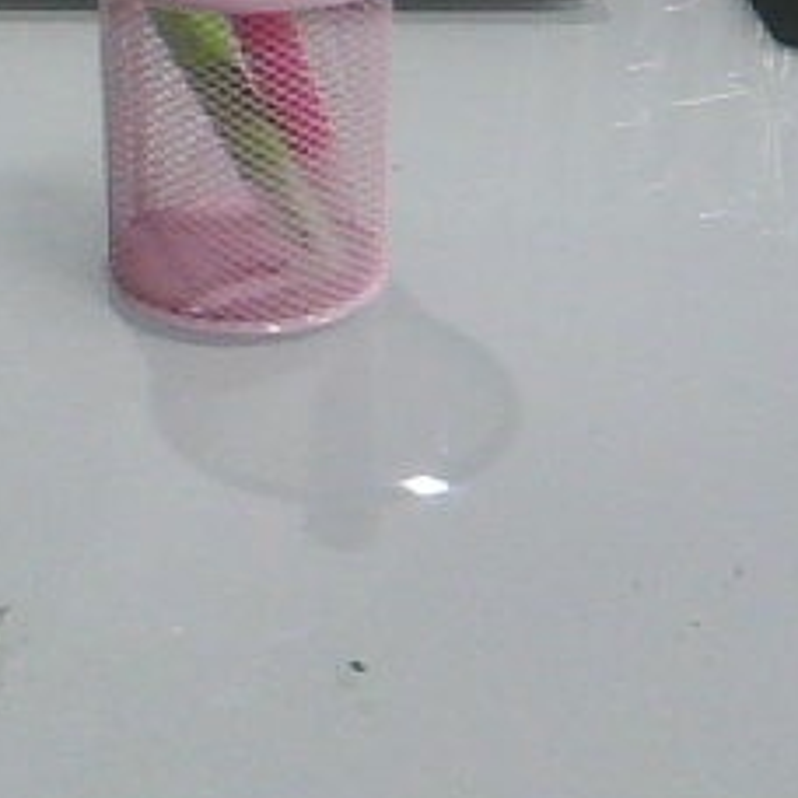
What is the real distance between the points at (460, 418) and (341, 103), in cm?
8.6
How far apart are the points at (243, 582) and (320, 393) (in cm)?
8.1
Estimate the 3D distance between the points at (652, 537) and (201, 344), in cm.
13.2
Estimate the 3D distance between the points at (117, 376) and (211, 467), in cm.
4.9
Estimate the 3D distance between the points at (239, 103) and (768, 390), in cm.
15.5
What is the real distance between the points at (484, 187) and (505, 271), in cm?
6.0
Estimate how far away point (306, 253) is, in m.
0.46
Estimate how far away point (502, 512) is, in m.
0.40
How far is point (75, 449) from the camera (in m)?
0.42
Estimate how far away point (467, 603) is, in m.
0.37
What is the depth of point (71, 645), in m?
0.36
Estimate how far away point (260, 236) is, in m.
0.45
